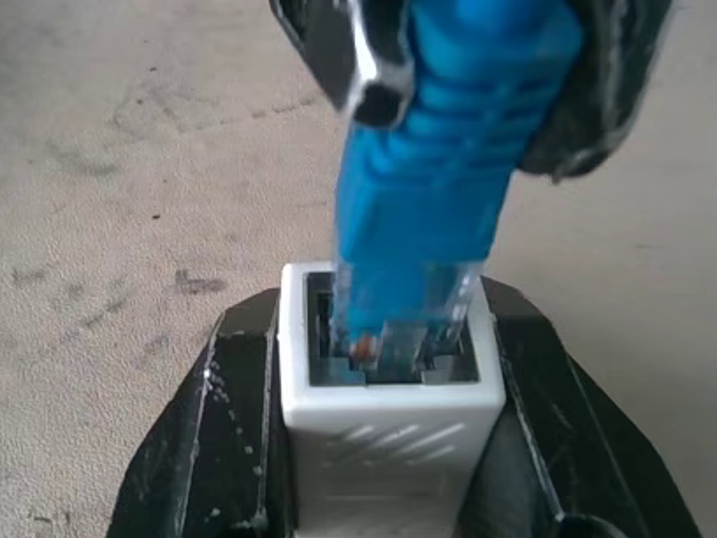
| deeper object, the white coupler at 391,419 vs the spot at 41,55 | The spot at 41,55. |
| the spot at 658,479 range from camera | 66 millimetres. |
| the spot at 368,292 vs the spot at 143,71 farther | The spot at 143,71. |
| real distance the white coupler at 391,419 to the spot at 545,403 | 15 millimetres. |
